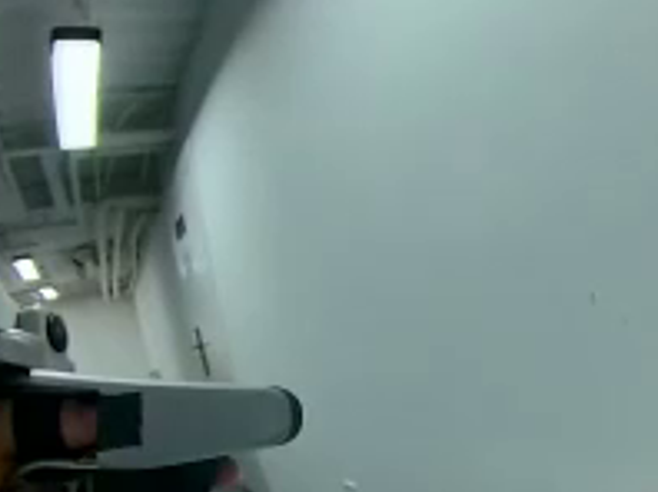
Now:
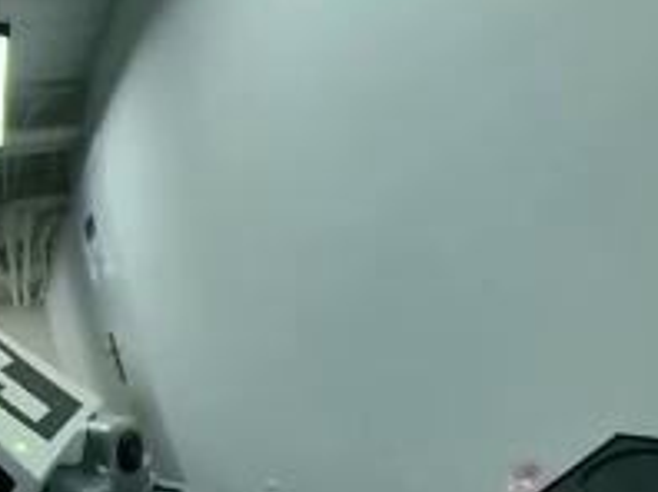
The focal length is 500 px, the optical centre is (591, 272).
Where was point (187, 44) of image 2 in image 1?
[280, 51]
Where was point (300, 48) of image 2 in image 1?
[397, 53]
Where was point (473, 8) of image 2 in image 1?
[582, 9]
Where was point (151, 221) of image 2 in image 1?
[242, 222]
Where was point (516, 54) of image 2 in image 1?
[629, 57]
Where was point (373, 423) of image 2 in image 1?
[462, 433]
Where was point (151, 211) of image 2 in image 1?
[242, 213]
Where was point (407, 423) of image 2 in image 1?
[497, 436]
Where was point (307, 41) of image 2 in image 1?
[404, 46]
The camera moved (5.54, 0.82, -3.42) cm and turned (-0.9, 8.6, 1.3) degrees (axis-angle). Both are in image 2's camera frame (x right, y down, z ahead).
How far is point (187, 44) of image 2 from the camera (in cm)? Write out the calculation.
Same point in image 1: (280, 51)
Lens distortion: too large to triangulate
Estimated depth ≈ 124.3 cm
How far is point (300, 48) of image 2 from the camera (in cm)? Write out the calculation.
Same point in image 1: (397, 53)
Lens distortion: too large to triangulate
Estimated depth ≈ 93.9 cm
